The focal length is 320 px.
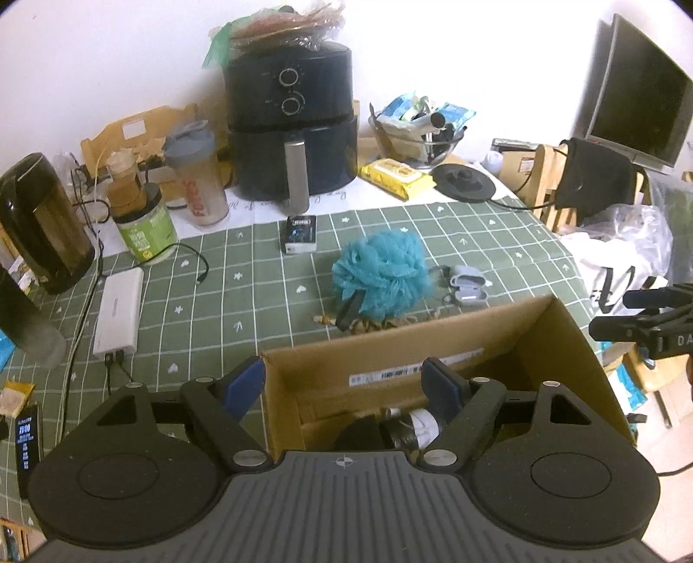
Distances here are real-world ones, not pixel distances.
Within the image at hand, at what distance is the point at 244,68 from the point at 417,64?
0.566 meters

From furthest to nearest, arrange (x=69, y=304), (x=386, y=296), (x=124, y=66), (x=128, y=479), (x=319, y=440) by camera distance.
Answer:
(x=124, y=66)
(x=69, y=304)
(x=386, y=296)
(x=319, y=440)
(x=128, y=479)

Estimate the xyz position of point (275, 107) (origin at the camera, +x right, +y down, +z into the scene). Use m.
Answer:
(-0.120, -0.316, 0.488)

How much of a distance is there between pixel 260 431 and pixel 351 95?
1.917 ft

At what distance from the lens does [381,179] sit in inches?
24.91

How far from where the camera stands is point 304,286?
0.475m

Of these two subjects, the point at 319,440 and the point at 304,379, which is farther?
the point at 319,440

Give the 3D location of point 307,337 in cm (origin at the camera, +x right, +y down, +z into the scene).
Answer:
(-4.8, 6.4, 42.0)

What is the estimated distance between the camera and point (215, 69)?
67.0cm

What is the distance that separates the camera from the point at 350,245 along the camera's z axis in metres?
0.404

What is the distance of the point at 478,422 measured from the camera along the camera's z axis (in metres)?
0.071

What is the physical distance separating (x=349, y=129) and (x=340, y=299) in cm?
33.1

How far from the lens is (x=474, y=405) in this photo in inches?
3.20

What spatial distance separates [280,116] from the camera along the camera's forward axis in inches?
19.78

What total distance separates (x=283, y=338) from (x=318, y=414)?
0.423ft

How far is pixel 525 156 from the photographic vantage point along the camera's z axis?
0.990 m

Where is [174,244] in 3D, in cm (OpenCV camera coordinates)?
(-29.4, -7.8, 50.0)

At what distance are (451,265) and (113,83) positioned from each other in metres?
1.015

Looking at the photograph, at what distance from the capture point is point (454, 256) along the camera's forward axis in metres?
0.518

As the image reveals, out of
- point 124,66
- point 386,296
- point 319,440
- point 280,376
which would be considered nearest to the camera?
point 280,376

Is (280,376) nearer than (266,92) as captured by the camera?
Yes

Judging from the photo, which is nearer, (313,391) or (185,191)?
(313,391)
